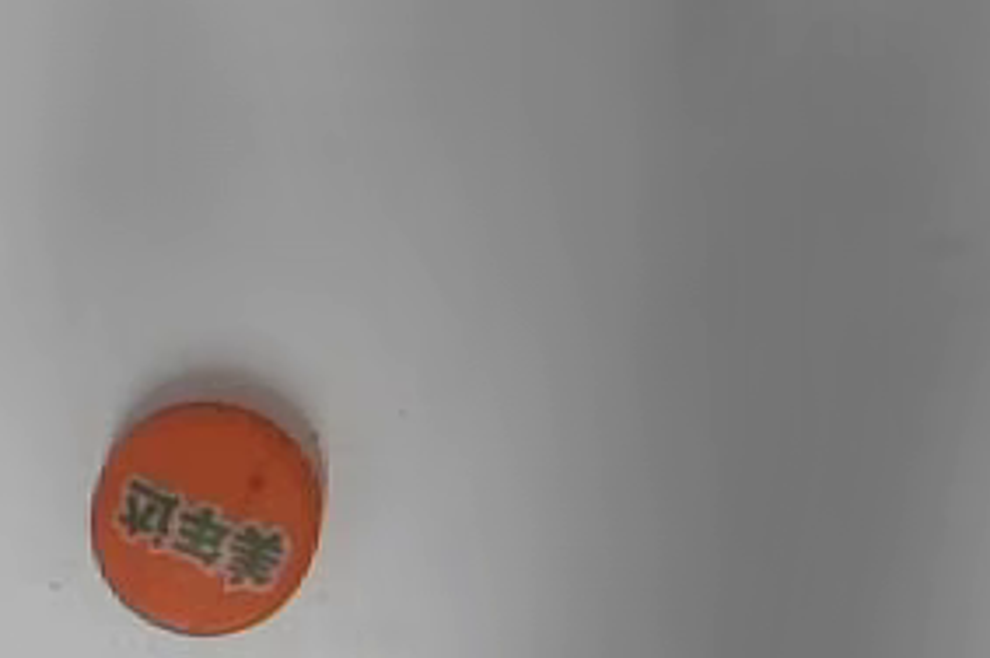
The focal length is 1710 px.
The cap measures 3 cm across.
